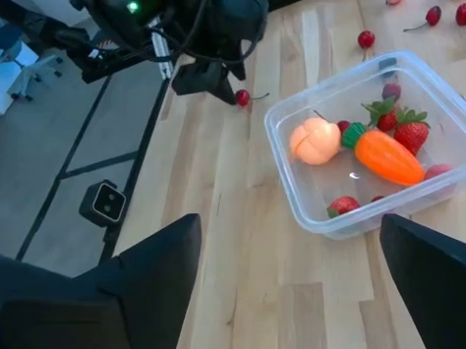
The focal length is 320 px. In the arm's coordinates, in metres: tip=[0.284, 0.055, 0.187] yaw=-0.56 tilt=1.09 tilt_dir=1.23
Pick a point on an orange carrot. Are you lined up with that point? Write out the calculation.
Orange carrot: at (388, 156)
Where the gripper would land if lowered straight down: (380, 343)
Error right in the picture ≈ 0.045 m
Error up in the picture ≈ 0.148 m
Picture right, in the arm's axes = (cos(yaw), sin(yaw)) = (cos(-0.56), sin(-0.56)) = (0.847, -0.531)
Picture up, in the arm's axes = (-sin(yaw), cos(yaw)) = (0.531, 0.847)
Move = error right × picture right + error up × picture up = 0.045 × (0.847, -0.531) + 0.148 × (0.531, 0.847) = (0.117, 0.101) m
New position = tip + move = (0.284, 0.055) + (0.117, 0.101) = (0.401, 0.156) m
Length of the move = √(0.117² + 0.101²) = 0.155 m
Lined up (within 0.02 m)? 0.155 ≥ 0.02, so no
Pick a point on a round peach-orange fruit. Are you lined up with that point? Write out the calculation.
Round peach-orange fruit: at (316, 141)
Where the gripper would land if lowered straight down: (380, 343)
Error right in the picture ≈ -0.019 m
Error up in the picture ≈ 0.185 m
Picture right, in the arm's axes = (cos(yaw), sin(yaw)) = (cos(-0.56), sin(-0.56)) = (0.847, -0.531)
Picture up, in the arm's axes = (-sin(yaw), cos(yaw)) = (0.531, 0.847)
Move = error right × picture right + error up × picture up = -0.019 × (0.847, -0.531) + 0.185 × (0.531, 0.847) = (0.082, 0.167) m
New position = tip + move = (0.284, 0.055) + (0.082, 0.167) = (0.366, 0.222) m
Length of the move = √(0.082² + 0.167²) = 0.186 m
Lined up (within 0.02 m)? 0.186 ≥ 0.02, so no
